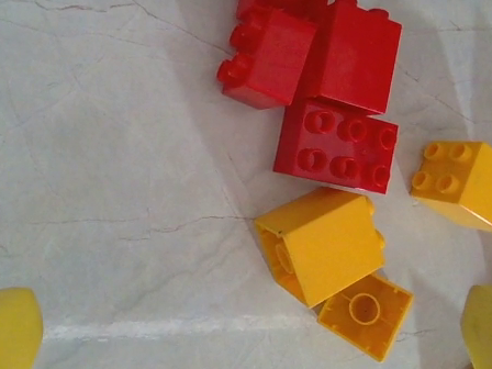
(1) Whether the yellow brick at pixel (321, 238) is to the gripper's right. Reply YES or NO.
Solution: YES
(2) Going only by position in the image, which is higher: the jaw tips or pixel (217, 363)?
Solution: the jaw tips
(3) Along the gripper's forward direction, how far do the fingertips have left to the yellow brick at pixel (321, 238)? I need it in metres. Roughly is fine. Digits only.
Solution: 0.07
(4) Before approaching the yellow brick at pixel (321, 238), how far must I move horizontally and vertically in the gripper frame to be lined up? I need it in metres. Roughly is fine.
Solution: right 0.03 / down 0.03
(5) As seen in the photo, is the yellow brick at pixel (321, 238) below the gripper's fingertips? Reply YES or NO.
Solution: NO
